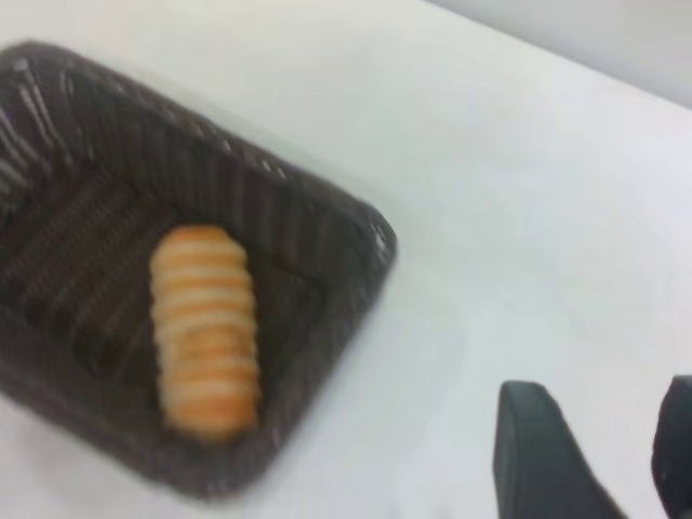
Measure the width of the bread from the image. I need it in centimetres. 6.3
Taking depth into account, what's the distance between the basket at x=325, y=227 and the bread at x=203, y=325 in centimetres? 9.6
